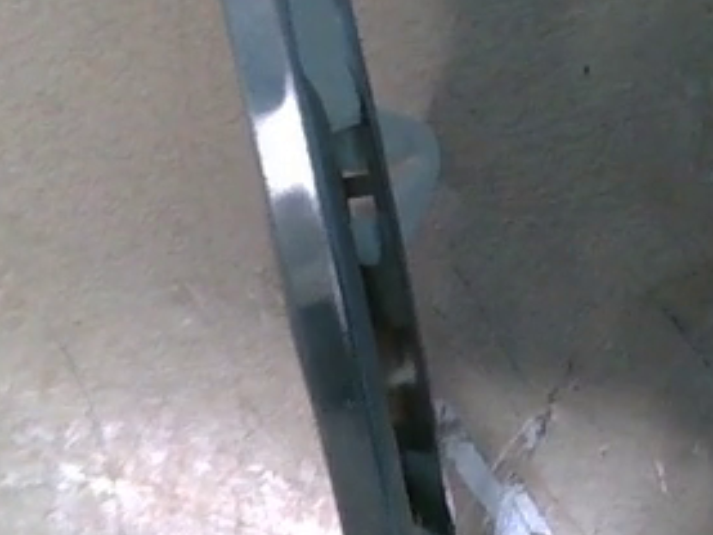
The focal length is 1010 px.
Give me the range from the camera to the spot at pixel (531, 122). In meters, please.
about 0.135 m
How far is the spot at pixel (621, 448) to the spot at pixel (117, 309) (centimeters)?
about 7.6 cm
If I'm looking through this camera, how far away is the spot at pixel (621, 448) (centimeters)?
about 13.8 cm
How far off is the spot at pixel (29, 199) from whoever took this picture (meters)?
about 0.155 m
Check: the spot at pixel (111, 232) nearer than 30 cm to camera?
yes
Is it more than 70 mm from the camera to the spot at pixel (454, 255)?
yes
